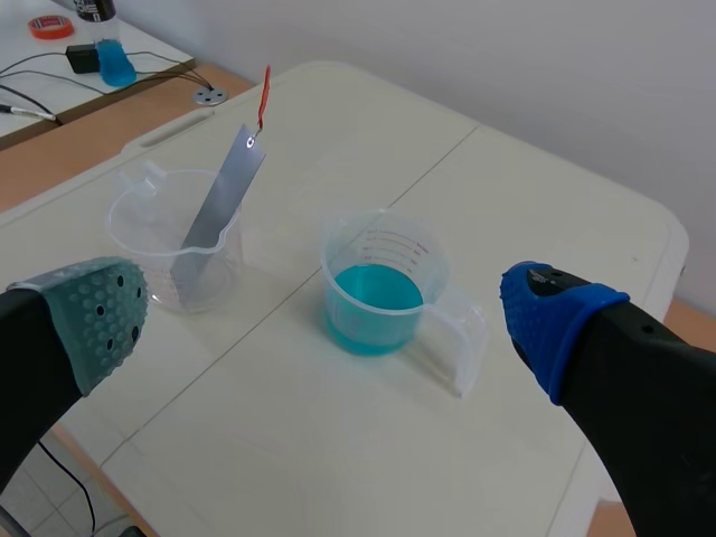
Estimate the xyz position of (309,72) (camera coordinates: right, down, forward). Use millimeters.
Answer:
(-79, -277, 623)

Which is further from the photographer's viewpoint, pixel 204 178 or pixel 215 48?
pixel 215 48

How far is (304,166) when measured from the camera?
1.629ft

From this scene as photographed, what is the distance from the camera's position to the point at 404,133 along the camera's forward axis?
549mm

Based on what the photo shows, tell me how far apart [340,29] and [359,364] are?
653 millimetres

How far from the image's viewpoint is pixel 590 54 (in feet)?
1.859

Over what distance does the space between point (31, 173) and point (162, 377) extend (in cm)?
64.9

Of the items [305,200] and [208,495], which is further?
[305,200]

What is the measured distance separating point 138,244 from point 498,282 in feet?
1.023

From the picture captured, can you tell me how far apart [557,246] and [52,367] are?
44.9cm

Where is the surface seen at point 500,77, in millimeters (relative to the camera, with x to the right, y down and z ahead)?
(205, -284, 656)

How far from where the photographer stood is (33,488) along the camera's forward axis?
104.7 cm

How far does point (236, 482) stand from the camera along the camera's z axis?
0.285 m

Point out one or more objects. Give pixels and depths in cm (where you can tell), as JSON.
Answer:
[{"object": "table", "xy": [536, 203], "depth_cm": 48.8}, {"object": "clear beaker", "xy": [147, 229]}, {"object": "grey metal plate", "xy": [218, 214], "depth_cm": 33.1}]

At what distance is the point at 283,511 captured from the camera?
0.907 feet

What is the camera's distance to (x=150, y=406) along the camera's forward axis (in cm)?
31.1

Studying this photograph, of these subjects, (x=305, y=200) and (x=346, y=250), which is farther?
(x=305, y=200)

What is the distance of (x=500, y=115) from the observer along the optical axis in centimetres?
69.4
